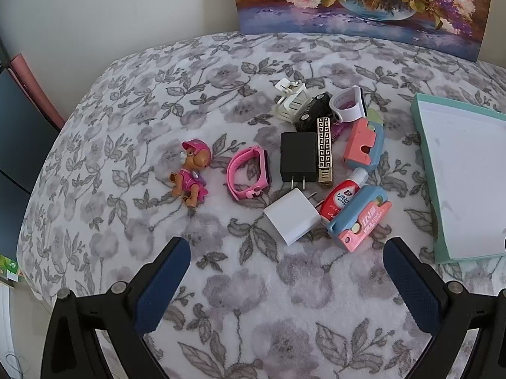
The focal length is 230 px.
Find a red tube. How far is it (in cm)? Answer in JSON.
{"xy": [337, 199], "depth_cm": 22.6}
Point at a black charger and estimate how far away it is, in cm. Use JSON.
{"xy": [296, 156], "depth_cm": 24.8}
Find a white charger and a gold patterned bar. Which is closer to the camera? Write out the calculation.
White charger: at (291, 215), depth ≈ 21.6 cm
Gold patterned bar: at (324, 156), depth ≈ 24.9 cm
Compare the depths: 21.6 < 24.9
Closer to the camera: white charger
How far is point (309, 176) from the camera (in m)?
0.24
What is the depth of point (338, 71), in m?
0.36
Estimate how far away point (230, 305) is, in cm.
19.9
